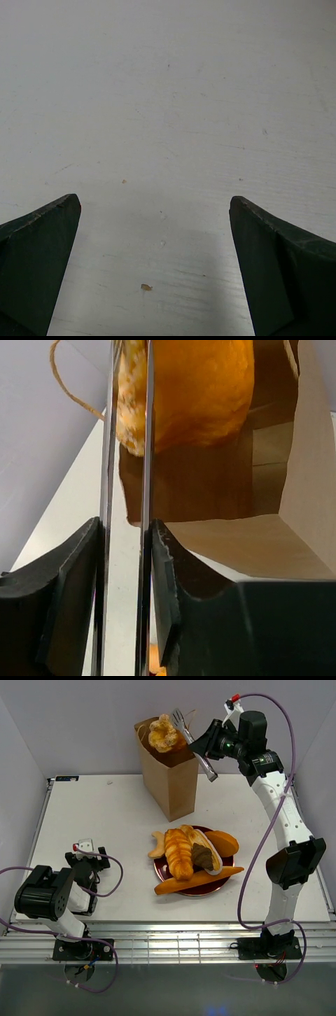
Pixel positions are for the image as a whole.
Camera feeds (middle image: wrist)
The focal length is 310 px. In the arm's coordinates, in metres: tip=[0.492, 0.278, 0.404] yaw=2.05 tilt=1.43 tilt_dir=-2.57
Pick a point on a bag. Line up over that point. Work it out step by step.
Bag: at (297, 525)
Where the gripper would land: (292, 616)
Error right in the image ≈ 0.062 m
Error up in the image ≈ 0.023 m
Image right, in the arm's axes = (cos(yaw), sin(yaw)) = (cos(2.05), sin(2.05)) = (-0.461, 0.887)
Image up, in the arm's axes = (-sin(yaw), cos(yaw)) = (-0.887, -0.461)
Move = error right × image right + error up × image up = 0.062 × (-0.461, 0.887) + 0.023 × (-0.887, -0.461) = (-0.049, 0.044) m
Target = tip + move = (0.492, 0.278) + (-0.049, 0.044) = (0.443, 0.322) m
Length of the move = √((-0.049)² + 0.044²) = 0.066 m
Lined up before moving (within 0.02 m)? 0.066 ≥ 0.02, so no
